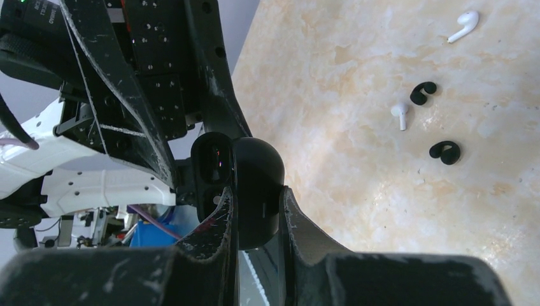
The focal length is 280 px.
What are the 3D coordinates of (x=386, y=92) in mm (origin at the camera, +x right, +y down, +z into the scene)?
(144, -76, 338)

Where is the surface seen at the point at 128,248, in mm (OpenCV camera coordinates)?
(-18, 12, 35)

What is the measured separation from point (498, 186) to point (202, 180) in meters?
0.255

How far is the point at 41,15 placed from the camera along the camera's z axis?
20.2cm

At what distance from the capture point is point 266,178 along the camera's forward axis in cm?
13.1

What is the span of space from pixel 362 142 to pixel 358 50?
0.431 feet

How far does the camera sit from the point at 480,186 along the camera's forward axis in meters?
0.250

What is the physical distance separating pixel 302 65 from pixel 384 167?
9.47 inches

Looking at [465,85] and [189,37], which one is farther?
[465,85]

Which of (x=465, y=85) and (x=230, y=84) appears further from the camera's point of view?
(x=465, y=85)

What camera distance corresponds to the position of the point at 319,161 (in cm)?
42.0

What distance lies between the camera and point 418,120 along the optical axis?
303mm

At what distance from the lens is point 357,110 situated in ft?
1.222

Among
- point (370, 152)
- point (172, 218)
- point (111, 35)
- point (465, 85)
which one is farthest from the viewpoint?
point (172, 218)

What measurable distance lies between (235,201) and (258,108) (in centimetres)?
47.3

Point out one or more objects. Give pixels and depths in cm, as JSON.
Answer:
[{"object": "charging case", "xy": [258, 182], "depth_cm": 13.0}, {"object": "worktop", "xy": [357, 191], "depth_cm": 35.9}]

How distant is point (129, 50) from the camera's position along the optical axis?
0.594ft

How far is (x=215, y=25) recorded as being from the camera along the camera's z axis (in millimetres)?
193
